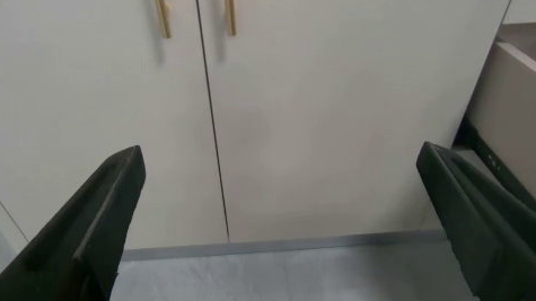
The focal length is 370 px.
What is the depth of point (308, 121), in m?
0.570
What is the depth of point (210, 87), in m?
0.517
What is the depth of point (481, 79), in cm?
55.9
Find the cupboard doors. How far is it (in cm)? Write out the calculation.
Pixel: (325, 100)
Edge pixels: (212, 103), (464, 103)
Apparent span = 464 − 212 = 252 px
True span ≈ 38.9 cm
Distance = focal length × true span ÷ apparent span = 370 × 38.9 ÷ 252 = 57.1 cm
